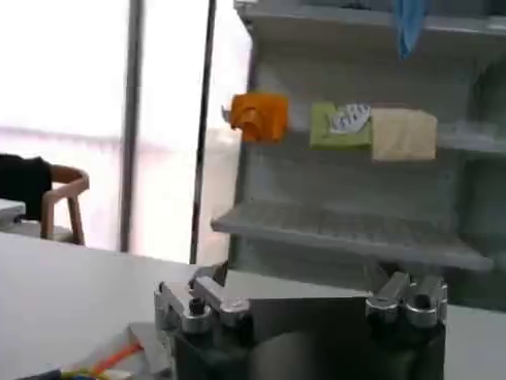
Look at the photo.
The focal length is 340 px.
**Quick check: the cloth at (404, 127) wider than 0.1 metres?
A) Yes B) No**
A)

